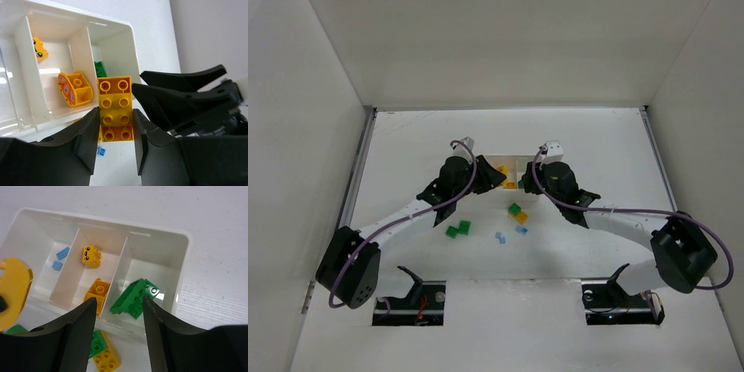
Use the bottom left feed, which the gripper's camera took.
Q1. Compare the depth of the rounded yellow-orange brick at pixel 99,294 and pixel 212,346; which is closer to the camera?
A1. pixel 212,346

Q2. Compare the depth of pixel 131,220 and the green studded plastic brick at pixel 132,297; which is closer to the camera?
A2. green studded plastic brick at pixel 132,297

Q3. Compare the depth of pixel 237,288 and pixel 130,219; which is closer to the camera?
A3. pixel 237,288

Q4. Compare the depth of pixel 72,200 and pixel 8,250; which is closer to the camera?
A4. pixel 8,250

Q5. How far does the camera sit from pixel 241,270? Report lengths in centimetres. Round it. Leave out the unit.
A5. 25

